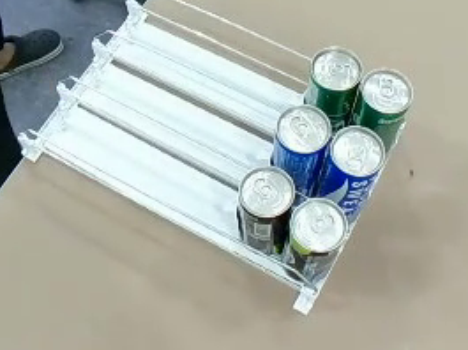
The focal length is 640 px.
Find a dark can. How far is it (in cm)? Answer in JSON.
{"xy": [267, 186], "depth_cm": 58.2}
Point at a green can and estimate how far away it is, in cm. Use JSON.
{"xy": [385, 98], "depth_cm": 59.6}
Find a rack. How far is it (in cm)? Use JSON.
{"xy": [170, 115], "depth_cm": 74.9}
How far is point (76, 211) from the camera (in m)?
0.711
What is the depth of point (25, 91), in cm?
183.0
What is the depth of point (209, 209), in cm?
70.0
